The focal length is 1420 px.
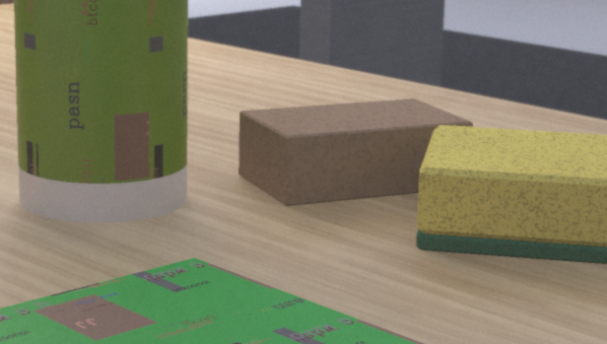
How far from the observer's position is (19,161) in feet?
1.78

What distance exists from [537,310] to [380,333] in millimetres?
91

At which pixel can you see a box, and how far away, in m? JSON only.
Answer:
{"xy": [338, 149], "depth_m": 0.557}

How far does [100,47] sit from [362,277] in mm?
128

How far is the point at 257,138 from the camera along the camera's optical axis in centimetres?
57.3

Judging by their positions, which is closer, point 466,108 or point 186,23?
point 186,23

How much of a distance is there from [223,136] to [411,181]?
0.408 feet

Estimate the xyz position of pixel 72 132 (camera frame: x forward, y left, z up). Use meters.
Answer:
(0.518, 0.085, 0.014)

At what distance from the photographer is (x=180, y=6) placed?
52.8cm

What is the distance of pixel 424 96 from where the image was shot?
0.77 metres

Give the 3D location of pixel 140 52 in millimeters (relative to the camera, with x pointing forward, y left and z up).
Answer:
(515, 59, 43)

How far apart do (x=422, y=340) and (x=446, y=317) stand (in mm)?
22

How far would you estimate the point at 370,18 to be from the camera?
9.326 ft

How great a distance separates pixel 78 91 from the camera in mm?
514

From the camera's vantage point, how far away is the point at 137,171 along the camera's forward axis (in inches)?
20.70

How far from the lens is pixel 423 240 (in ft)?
1.65
